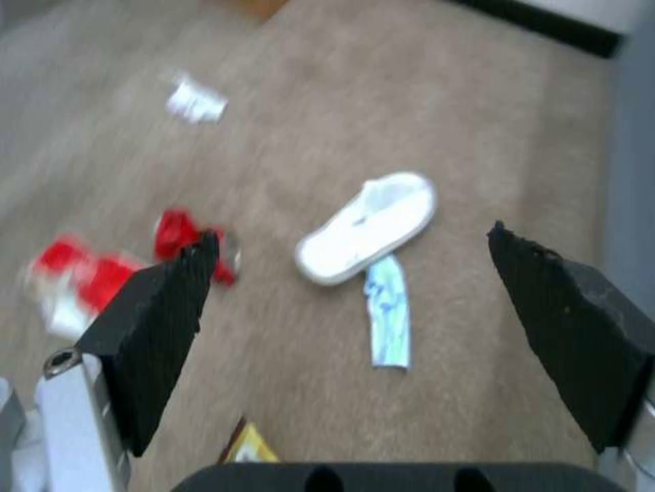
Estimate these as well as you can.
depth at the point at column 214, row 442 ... 0.382 meters.
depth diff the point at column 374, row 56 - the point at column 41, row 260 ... 0.355 meters.
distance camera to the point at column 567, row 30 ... 0.877 meters.
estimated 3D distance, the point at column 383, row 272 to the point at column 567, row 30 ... 0.824 meters.
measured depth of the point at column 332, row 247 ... 0.484 meters.
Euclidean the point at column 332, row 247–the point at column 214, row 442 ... 0.241 meters.
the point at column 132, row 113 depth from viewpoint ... 0.653 meters.
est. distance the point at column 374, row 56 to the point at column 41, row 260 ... 0.717 meters.
